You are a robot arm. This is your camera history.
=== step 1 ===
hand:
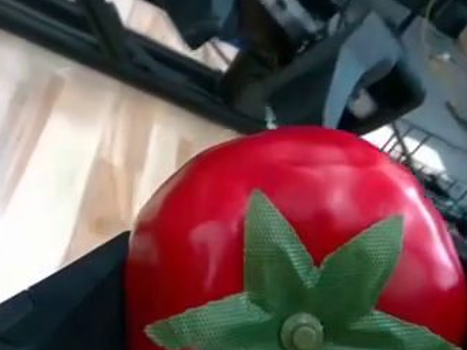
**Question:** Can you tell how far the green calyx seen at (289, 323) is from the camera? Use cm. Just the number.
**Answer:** 7.1

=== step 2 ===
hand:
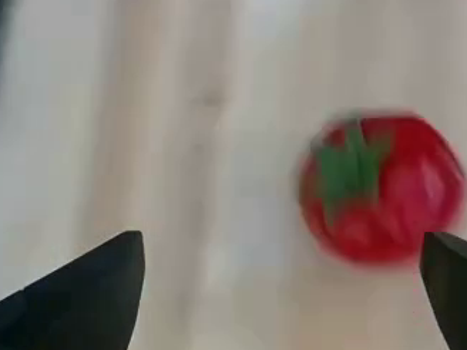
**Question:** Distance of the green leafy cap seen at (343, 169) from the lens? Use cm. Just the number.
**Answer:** 19.6

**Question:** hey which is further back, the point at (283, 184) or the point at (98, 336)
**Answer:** point at (283, 184)

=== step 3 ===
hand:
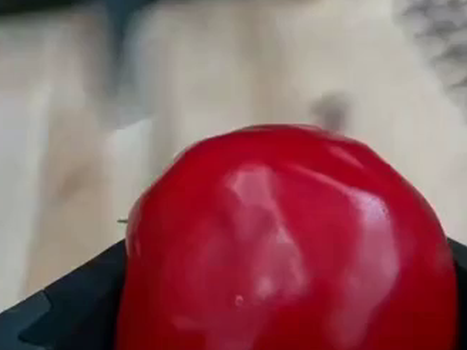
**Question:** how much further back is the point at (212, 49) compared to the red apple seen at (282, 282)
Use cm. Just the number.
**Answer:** 27.4

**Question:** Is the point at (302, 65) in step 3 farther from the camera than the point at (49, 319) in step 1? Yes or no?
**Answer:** yes

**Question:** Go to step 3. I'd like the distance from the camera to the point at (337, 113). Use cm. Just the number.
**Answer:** 29.2

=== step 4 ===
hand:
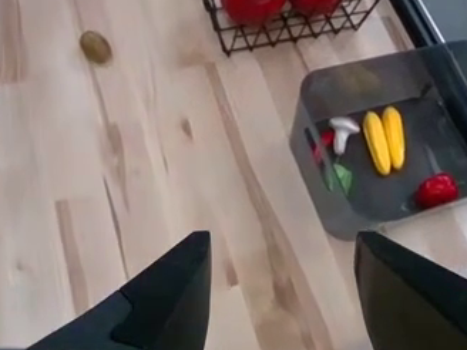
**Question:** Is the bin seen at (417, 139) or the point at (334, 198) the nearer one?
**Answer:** point at (334, 198)

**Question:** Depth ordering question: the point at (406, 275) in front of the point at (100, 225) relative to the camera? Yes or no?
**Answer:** yes

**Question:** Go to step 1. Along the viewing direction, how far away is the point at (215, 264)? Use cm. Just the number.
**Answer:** 7.3

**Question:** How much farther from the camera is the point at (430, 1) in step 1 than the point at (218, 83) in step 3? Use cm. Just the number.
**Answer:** 395.3

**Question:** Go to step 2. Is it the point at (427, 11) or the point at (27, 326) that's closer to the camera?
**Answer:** point at (27, 326)

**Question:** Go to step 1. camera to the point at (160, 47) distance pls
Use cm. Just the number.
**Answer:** 51.5

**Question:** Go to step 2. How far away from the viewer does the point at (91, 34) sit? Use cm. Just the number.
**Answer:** 26.9

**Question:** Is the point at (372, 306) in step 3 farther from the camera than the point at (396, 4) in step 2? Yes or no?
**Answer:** no

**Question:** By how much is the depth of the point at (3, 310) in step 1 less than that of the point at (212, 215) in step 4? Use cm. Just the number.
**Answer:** 34.0

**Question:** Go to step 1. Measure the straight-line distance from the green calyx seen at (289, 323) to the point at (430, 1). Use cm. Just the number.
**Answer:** 487.0

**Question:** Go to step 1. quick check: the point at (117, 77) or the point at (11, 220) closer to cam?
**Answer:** point at (11, 220)

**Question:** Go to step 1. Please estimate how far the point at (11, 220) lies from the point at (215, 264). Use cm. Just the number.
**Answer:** 28.3

